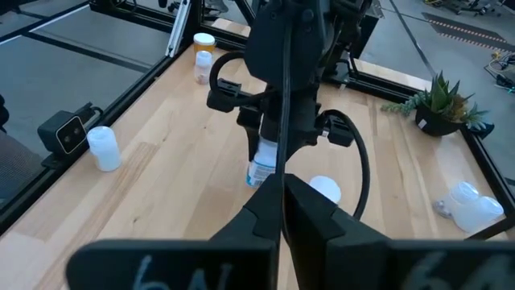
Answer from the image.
Find the depth of the white cap near 203,39. Measure in centimeters.
=> 57.0
What is the true length of the white-capped labelled medicine bottle near 100,136, not its size in pixels, in centimeters?
=> 6.8
